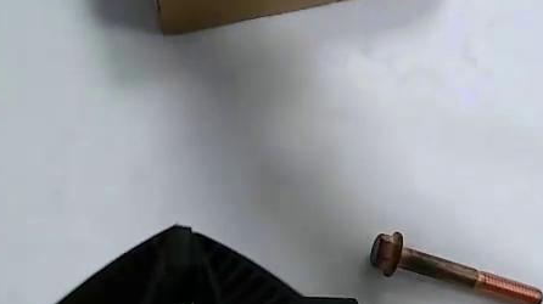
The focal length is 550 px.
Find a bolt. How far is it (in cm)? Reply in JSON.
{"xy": [453, 272], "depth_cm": 24.2}
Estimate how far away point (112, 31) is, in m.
0.330
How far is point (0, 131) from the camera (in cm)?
29.6
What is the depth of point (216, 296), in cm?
11.0
